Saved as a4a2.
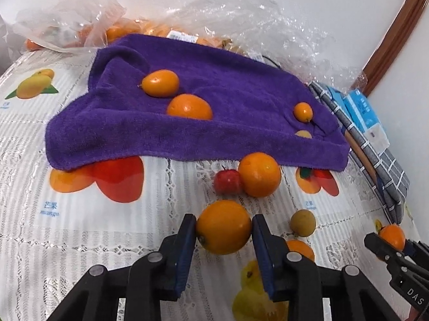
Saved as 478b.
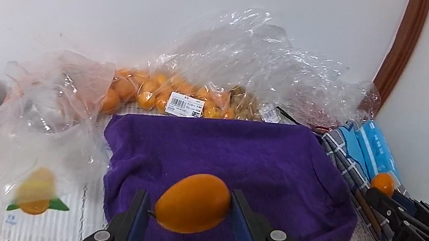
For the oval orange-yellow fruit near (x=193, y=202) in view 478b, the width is 1.6 inches.
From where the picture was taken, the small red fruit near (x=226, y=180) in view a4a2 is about 6.2 inches away.
